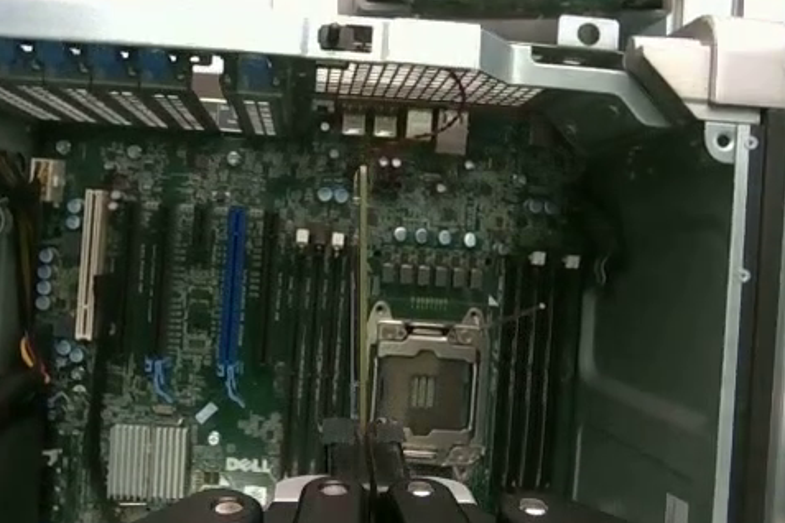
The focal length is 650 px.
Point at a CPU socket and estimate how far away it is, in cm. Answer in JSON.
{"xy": [428, 365], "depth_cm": 38.3}
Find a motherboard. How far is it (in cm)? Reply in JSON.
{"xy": [242, 291], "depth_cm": 38.3}
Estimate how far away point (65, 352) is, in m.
0.372
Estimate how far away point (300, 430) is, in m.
0.380
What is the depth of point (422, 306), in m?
0.386
